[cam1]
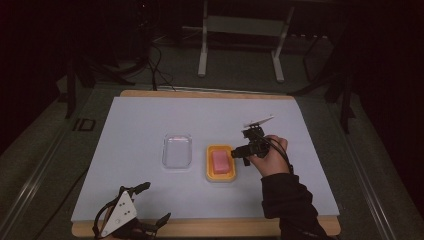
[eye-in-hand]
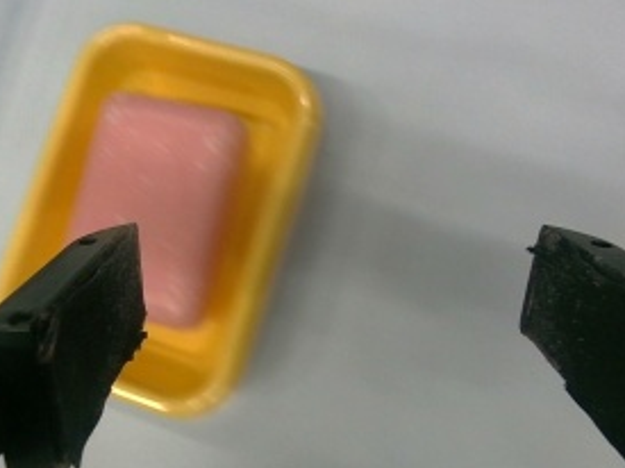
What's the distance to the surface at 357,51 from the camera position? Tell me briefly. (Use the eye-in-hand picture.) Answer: 20.9 cm or so.
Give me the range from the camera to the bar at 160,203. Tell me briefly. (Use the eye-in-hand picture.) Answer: Close to 16.2 cm.
